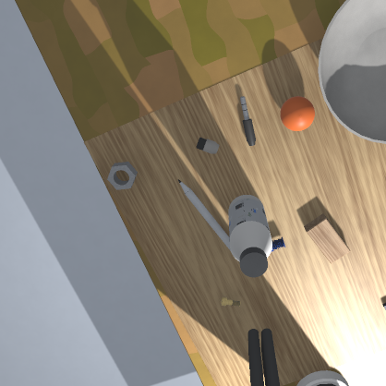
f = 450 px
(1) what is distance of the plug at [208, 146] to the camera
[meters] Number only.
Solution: 0.576
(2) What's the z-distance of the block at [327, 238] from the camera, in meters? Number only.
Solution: 0.606
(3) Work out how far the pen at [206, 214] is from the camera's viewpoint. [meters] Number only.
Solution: 0.613
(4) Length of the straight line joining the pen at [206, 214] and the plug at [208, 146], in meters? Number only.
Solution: 0.097
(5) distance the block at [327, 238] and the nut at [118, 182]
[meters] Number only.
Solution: 0.292
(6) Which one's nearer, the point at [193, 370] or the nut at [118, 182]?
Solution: nut at [118, 182]
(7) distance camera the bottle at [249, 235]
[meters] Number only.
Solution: 0.502
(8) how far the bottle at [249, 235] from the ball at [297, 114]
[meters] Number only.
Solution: 0.156
